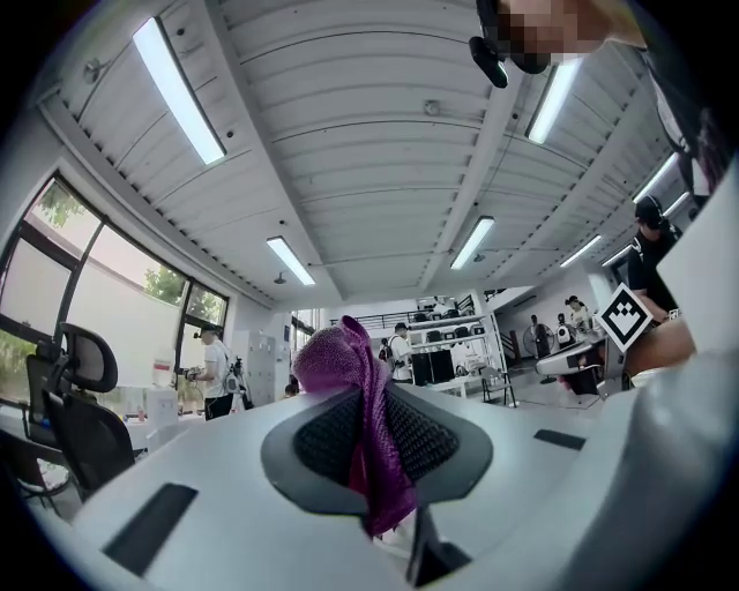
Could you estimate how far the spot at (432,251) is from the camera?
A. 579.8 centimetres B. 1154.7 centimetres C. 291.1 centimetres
C.
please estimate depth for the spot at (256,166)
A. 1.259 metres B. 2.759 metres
A.
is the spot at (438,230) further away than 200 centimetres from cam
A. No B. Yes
B.
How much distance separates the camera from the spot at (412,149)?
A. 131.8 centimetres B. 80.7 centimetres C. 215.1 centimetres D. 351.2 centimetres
A.
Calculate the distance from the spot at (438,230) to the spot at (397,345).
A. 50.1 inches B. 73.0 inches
B.
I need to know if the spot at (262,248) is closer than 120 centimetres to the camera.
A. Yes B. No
B.
